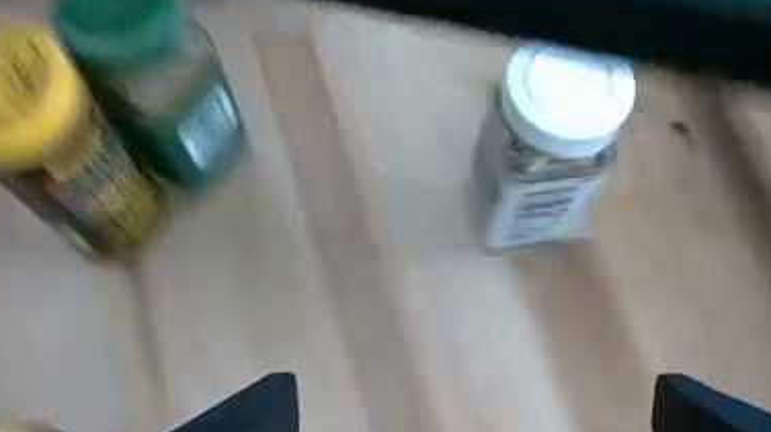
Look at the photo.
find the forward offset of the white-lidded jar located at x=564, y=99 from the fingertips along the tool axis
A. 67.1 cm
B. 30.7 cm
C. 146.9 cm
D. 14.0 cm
D
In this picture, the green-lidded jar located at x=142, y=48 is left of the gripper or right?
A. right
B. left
B
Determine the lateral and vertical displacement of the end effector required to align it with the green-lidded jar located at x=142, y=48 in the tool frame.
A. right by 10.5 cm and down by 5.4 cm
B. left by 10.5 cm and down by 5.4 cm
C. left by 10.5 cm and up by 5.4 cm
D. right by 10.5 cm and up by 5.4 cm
C
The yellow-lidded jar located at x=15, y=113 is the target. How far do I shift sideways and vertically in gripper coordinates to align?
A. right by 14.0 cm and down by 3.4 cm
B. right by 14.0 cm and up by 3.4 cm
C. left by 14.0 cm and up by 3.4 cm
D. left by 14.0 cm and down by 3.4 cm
C
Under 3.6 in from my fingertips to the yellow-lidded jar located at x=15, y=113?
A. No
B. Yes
A
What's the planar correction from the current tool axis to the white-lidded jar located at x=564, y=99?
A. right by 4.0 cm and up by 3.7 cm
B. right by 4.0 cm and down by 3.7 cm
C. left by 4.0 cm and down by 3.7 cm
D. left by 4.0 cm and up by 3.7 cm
A
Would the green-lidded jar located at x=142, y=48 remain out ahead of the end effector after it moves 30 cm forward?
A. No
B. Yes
A
